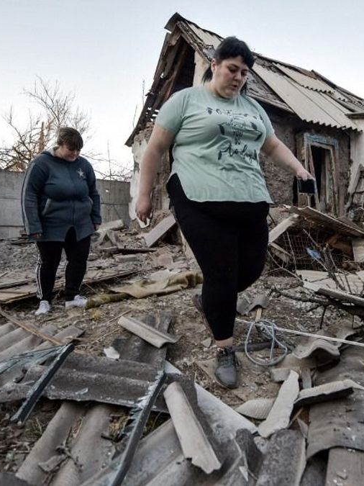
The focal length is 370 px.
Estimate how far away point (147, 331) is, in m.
2.31
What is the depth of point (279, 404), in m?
1.52
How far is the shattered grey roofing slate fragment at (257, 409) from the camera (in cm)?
160.5
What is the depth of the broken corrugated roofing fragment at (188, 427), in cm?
130.8
